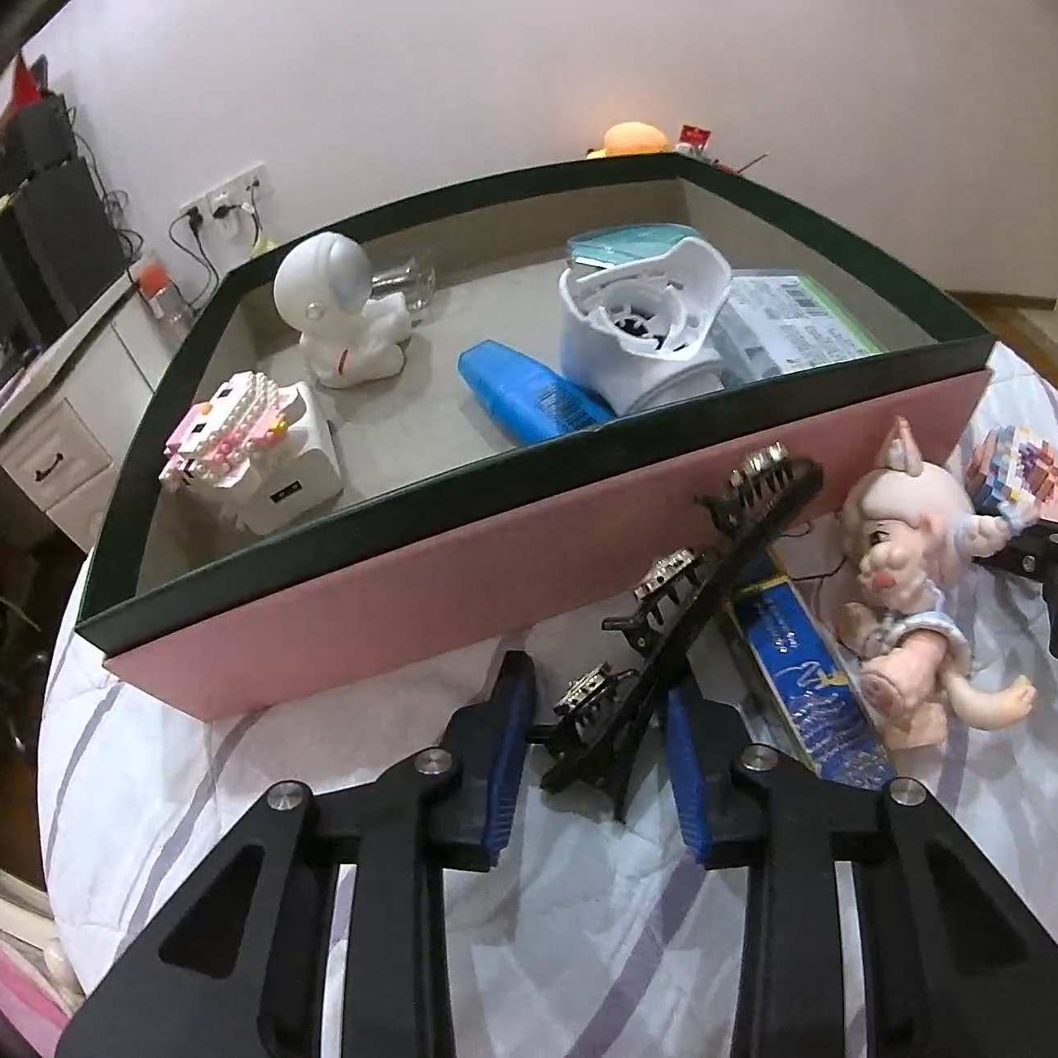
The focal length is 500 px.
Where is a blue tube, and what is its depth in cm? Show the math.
Pixel: (529, 391)
Edges: (506, 436), (548, 368)
Apparent size = sqrt((548 - 506)**2 + (436 - 368)**2) = 80 px
True size ~ 2.6 cm
Distance = focal length * true size / apparent size = 500 * 2.6 / 80 = 16.2 cm
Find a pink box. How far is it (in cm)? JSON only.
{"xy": [521, 562], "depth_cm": 10.9}
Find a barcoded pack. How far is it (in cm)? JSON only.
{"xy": [797, 326], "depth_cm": 14.8}
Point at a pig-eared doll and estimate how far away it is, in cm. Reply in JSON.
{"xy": [903, 587], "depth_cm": 9.2}
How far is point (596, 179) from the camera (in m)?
0.24
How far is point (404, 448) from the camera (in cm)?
17.1
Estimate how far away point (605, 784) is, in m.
0.10
